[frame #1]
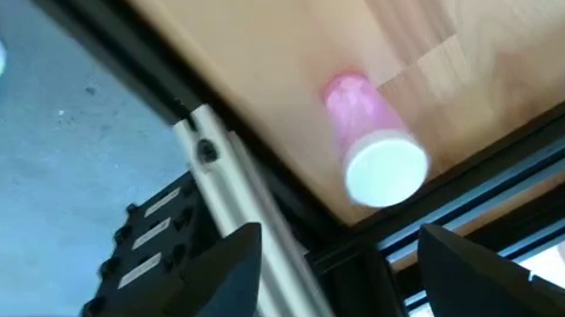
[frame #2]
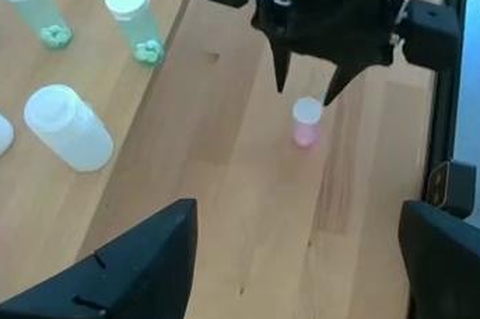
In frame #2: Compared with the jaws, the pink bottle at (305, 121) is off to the right.
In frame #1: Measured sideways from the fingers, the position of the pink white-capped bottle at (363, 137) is 0.6 cm right.
